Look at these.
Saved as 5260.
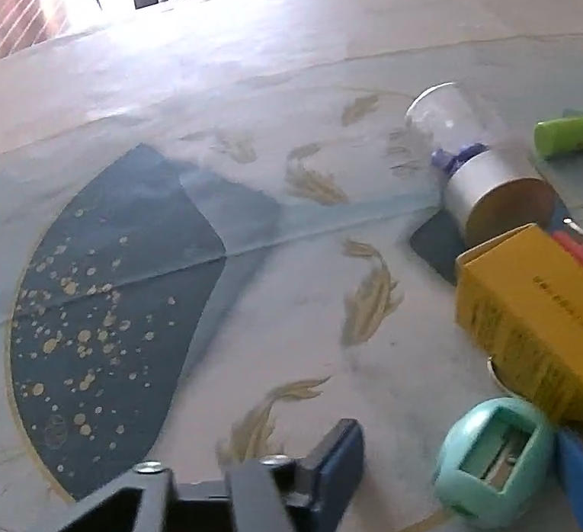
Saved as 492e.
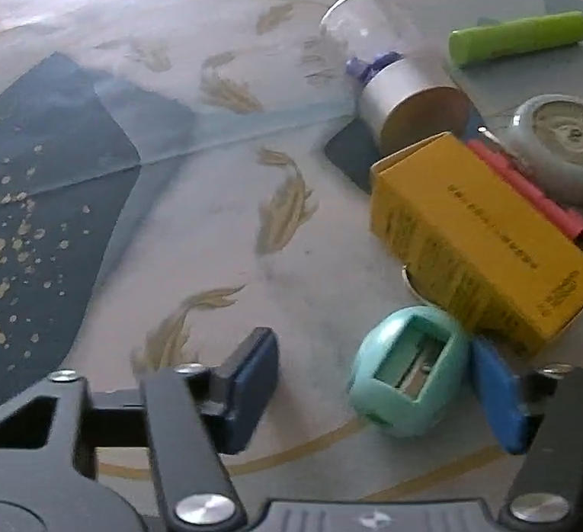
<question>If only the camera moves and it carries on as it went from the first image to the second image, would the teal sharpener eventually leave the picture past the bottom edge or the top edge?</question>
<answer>the top edge</answer>
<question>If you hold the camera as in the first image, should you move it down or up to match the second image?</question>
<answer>down</answer>
